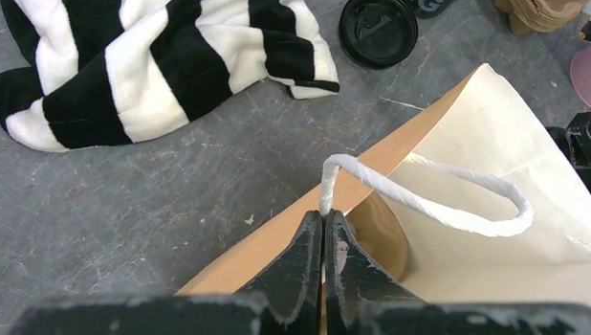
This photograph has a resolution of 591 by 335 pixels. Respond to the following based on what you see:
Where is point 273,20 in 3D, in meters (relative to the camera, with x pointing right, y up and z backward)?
(-0.022, 0.155, -0.439)

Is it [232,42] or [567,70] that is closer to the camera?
[232,42]

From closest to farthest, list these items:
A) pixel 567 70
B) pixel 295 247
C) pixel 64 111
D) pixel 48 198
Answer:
pixel 295 247 < pixel 64 111 < pixel 48 198 < pixel 567 70

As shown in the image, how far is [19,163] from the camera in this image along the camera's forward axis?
403 mm

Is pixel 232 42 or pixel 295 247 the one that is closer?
pixel 295 247

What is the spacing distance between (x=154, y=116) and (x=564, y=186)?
0.340 metres

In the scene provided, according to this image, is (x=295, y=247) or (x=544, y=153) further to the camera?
(x=544, y=153)

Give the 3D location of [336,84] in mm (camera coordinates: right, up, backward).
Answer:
(46, 93, -462)

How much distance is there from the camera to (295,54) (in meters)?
0.440

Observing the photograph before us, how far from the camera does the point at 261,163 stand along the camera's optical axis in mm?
442

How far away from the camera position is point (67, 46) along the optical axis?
1.256 feet

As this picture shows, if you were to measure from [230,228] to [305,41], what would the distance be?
210 mm

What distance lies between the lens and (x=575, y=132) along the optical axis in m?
0.276

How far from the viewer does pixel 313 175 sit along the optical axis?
449 millimetres

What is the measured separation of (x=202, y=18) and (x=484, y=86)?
0.998 feet

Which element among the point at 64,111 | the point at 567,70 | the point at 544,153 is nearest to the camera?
the point at 544,153

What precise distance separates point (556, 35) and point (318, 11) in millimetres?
354

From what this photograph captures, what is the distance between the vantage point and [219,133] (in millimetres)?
443

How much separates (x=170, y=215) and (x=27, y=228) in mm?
122

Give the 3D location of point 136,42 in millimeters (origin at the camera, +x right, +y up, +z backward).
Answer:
(-141, 111, -380)

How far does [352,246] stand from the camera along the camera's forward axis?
0.107m

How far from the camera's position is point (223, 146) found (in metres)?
0.440

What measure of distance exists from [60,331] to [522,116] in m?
0.222
